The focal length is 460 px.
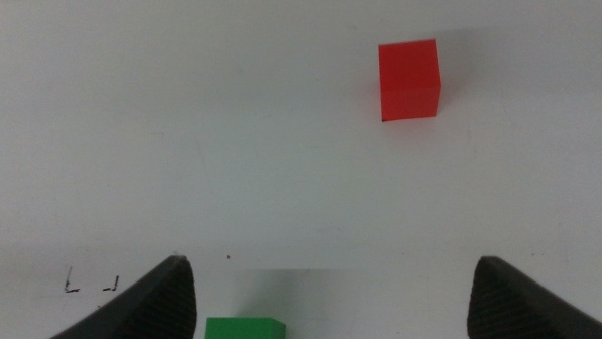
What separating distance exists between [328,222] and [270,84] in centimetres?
16.3

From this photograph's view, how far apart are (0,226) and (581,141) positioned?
1.818 feet

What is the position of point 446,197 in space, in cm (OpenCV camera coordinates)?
(12.8, 2.4, 40.1)

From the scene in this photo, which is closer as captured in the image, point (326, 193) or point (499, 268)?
point (499, 268)

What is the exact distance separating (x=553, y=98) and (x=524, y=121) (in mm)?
36

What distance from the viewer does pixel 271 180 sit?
0.434 m

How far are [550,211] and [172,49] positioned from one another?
41.1 cm

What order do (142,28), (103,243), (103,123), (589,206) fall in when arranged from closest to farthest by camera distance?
(589,206) → (103,243) → (103,123) → (142,28)

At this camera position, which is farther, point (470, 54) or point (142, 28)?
point (142, 28)

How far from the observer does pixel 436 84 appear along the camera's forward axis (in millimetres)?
386

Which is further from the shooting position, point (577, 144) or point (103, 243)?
point (103, 243)

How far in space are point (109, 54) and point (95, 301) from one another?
27.3cm

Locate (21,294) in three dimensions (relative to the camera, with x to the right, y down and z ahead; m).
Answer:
(-0.258, 0.115, 0.427)

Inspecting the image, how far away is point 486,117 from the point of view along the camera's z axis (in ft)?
1.394

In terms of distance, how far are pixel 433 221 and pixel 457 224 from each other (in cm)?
2.0

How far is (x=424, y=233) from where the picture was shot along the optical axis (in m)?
0.391

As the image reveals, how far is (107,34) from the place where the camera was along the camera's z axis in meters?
0.535

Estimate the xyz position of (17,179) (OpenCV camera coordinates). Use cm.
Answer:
(-29.2, 1.0, 47.6)

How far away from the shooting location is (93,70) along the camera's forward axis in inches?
20.38

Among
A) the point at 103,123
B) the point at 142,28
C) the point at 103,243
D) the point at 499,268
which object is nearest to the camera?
the point at 499,268

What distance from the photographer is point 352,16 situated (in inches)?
19.54

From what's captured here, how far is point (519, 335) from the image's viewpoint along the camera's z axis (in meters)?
0.092

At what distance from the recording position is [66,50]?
1.753 feet
